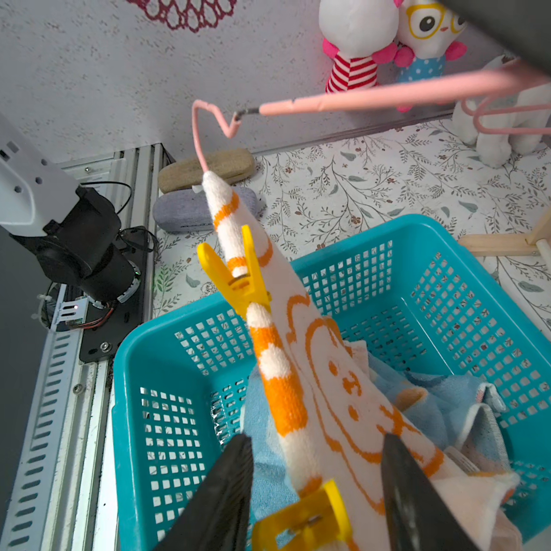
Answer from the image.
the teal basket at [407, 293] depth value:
407 millimeters
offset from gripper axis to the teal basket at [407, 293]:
right: 117 millimeters; down: 114 millimeters
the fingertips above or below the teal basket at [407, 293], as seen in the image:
below
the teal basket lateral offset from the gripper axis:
right: 117 millimeters
